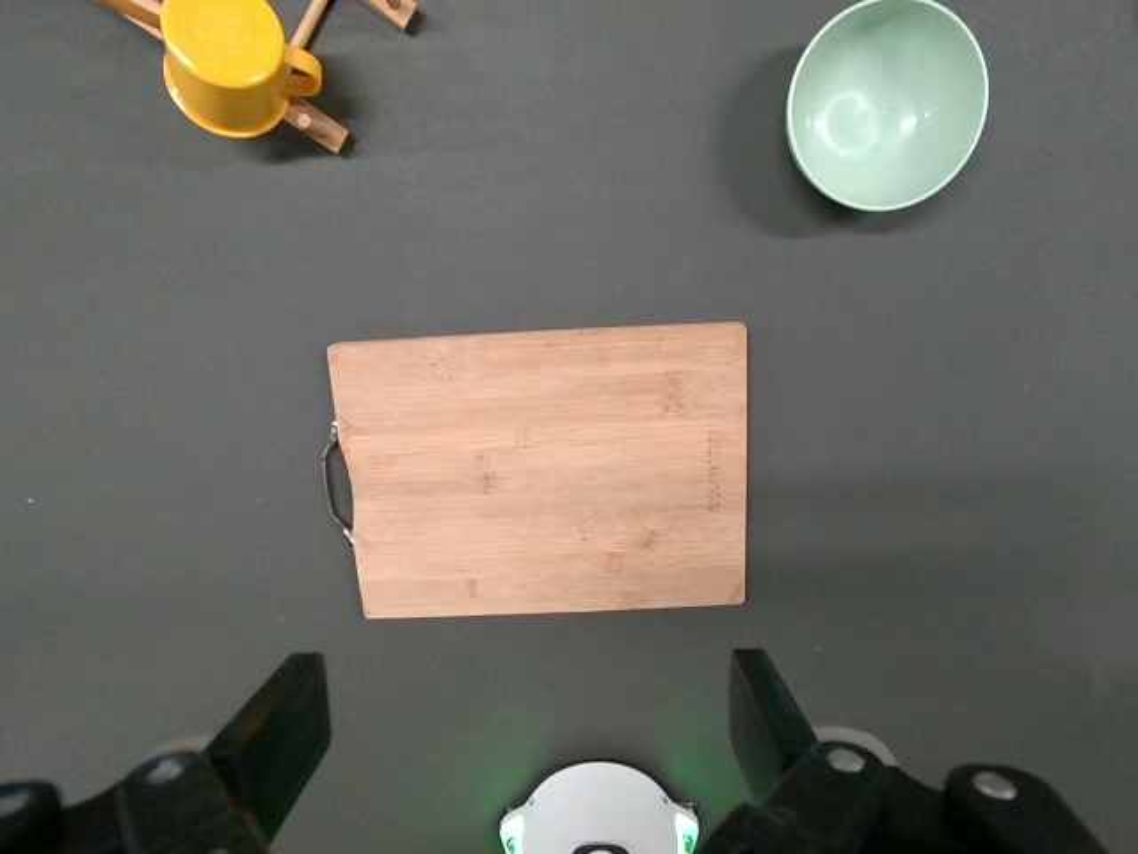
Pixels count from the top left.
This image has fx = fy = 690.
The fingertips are 407 mm off the table.
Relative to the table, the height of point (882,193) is 30 mm.
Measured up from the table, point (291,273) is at 0 mm.
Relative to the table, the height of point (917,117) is 18 mm.
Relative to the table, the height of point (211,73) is 111 mm.
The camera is 553 mm above the table.
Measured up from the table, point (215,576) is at 0 mm.
